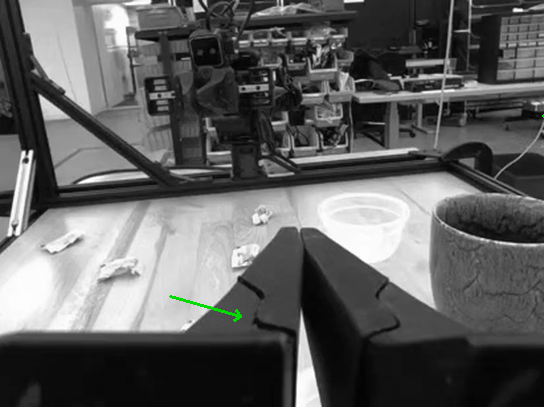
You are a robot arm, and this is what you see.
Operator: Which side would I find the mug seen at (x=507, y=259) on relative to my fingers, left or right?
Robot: Right.
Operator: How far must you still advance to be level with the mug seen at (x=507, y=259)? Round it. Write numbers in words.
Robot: Fifteen centimetres.
